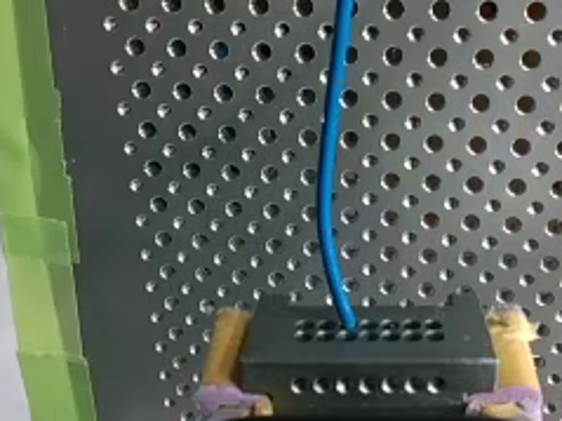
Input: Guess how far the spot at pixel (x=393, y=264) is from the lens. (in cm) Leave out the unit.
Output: 35.5
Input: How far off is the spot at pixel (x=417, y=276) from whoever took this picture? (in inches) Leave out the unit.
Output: 14.0
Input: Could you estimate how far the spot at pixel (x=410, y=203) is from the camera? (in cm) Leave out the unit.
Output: 34.3
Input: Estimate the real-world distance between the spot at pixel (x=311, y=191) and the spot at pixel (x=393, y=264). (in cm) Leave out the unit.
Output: 5.6
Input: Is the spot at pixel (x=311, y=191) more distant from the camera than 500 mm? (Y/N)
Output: N
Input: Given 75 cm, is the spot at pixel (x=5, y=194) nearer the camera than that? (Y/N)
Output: Y
